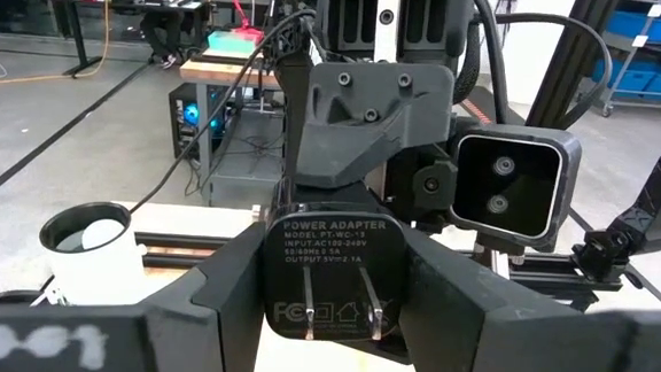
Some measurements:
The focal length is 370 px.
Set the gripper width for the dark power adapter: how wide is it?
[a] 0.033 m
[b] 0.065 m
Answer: [a]
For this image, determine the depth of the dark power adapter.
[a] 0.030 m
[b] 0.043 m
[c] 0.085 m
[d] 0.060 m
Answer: [c]
